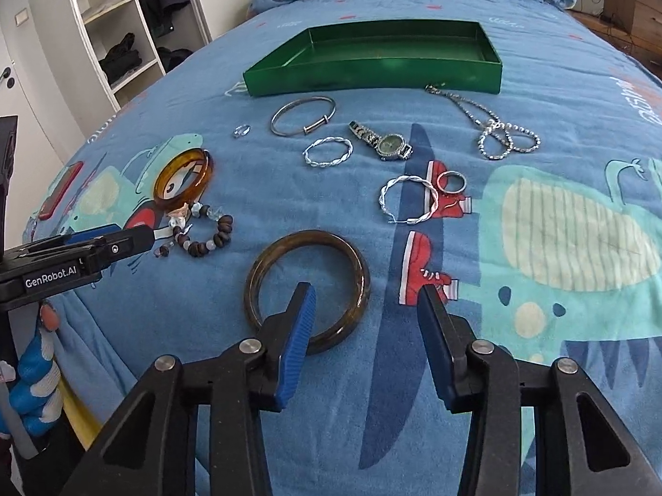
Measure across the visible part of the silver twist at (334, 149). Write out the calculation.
Real size ≈ 4.0 cm
Edges: (305, 159), (352, 144)
Size in the image = √((352 − 305)² + (159 − 144)²) = 49 px
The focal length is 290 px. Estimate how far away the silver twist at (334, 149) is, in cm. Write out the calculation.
Depth = focal length × real size ÷ size in the image = 290 × 4.0 ÷ 49 = 23.7 cm
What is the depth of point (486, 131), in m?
0.221
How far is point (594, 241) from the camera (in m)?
0.150
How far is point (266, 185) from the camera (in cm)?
22.7
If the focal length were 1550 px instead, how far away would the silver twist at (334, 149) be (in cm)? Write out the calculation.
Depth = focal length × real size ÷ size in the image = 1550 × 4.0 ÷ 49 = 126.5 cm
